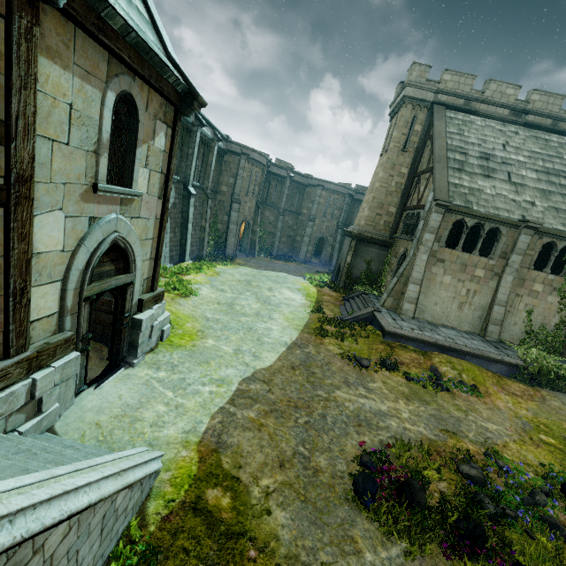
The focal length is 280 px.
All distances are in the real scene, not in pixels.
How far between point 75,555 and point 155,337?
245 inches

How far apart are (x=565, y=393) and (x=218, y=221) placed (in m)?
26.2

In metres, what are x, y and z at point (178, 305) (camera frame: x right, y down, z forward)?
(-4.68, 1.01, 12.65)

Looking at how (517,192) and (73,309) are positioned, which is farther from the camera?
(517,192)

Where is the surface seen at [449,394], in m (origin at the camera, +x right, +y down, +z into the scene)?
(6.57, 4.41, 11.16)

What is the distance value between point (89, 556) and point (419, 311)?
17030 millimetres

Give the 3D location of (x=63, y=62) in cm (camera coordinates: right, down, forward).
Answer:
(-335, -337, 432)

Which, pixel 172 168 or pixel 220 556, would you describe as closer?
pixel 220 556

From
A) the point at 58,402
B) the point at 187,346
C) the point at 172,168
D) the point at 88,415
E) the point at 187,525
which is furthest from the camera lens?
the point at 187,346

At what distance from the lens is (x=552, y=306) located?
16297mm

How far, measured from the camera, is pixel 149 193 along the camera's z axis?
7.44 meters

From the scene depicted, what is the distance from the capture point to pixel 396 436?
8.02 m

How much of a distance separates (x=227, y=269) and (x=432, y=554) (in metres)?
19.0

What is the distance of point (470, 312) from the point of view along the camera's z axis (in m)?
16.6

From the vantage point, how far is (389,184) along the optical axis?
21.1m

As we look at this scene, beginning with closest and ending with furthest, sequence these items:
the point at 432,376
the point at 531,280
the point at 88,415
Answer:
the point at 88,415
the point at 432,376
the point at 531,280

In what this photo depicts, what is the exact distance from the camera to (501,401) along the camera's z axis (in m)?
11.5

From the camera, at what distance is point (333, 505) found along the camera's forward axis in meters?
5.60

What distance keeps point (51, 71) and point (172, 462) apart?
6977mm

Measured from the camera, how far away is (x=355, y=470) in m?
6.51

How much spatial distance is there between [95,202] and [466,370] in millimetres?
15027

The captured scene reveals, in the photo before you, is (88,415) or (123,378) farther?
(123,378)

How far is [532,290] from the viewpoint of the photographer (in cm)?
1628
